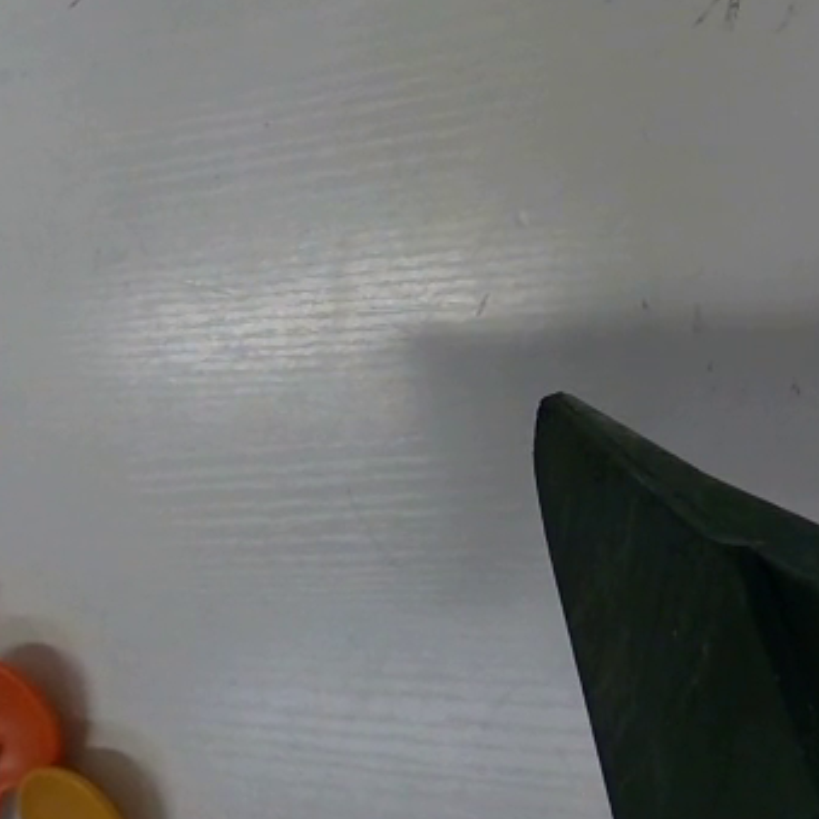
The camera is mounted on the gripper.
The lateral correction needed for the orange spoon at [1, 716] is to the left.
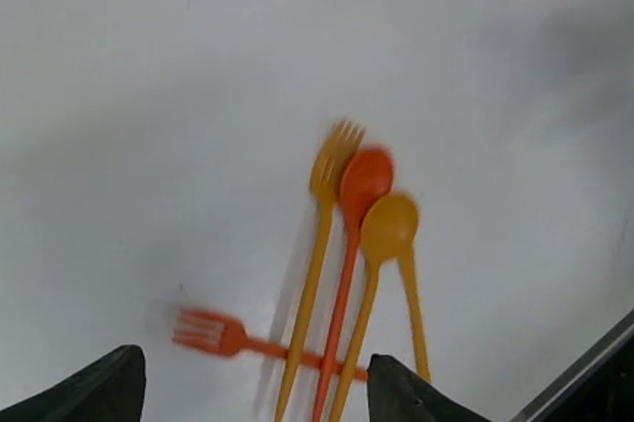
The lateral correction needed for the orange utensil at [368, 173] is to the right.
